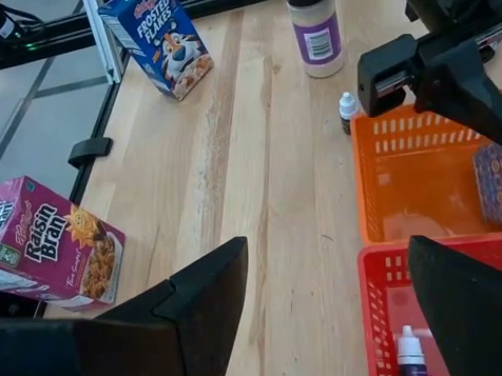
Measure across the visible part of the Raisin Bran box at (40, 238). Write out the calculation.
Physical span ≈ 8.3 cm
Opposite edges: (26, 295), (53, 191)
Apparent span = √((53 − 26)² + (295 − 191)²) = 107 px
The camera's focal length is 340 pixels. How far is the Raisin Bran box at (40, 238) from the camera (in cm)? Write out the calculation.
Depth = focal length × physical span ÷ apparent span = 340 × 8.3 ÷ 107 = 26.4 cm
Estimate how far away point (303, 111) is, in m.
0.380
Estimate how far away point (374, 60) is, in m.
0.201
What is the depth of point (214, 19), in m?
0.512
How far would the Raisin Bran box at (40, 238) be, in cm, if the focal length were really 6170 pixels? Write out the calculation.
Depth = focal length × physical span ÷ apparent span = 6170 × 8.3 ÷ 107 = 478.6 cm
